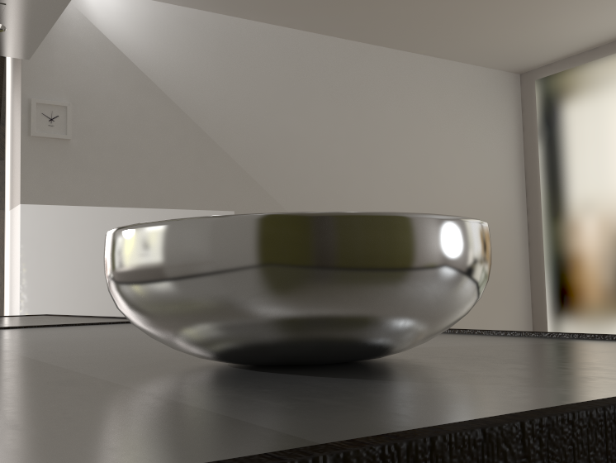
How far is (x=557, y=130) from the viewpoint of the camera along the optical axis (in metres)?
5.00

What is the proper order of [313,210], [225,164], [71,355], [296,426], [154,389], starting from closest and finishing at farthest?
[296,426], [154,389], [71,355], [225,164], [313,210]

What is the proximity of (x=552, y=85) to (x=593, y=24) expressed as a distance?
0.74m

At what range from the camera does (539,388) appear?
0.39 meters

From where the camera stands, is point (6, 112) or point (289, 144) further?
point (289, 144)

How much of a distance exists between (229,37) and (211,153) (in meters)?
0.68

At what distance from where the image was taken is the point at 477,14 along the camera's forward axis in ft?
13.6

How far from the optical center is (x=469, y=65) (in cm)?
507

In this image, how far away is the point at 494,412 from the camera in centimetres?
32

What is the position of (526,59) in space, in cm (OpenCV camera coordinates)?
(150, -119, 498)

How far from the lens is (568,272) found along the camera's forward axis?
193 inches

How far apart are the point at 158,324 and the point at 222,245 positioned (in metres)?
0.09

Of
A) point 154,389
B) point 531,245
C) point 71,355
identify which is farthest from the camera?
point 531,245

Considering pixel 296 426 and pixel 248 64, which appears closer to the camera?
pixel 296 426

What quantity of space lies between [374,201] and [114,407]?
13.8 feet

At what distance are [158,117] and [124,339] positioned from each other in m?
3.01

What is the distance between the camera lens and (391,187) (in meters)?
4.63

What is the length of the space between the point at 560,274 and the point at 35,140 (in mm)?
3409

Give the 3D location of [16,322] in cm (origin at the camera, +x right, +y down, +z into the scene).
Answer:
(-78, 25, 201)

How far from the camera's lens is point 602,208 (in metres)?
4.67

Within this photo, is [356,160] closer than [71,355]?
No

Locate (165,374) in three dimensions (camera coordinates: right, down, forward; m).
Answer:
(-0.10, 0.10, 0.52)

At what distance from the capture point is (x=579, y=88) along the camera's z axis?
4851 mm
